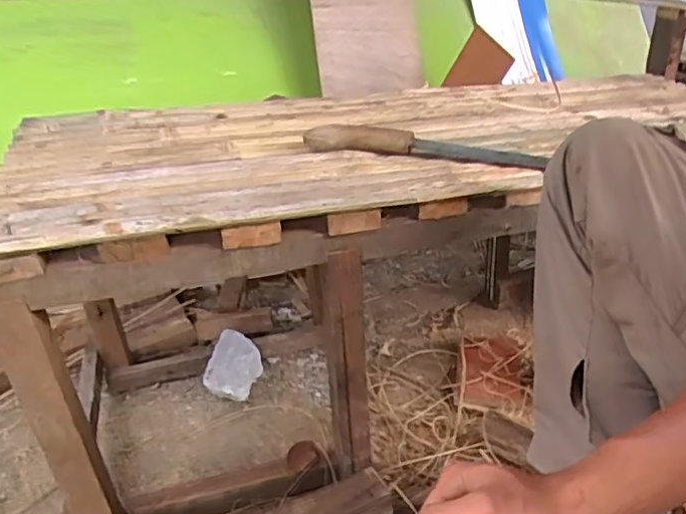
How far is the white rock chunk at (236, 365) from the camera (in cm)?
99.1
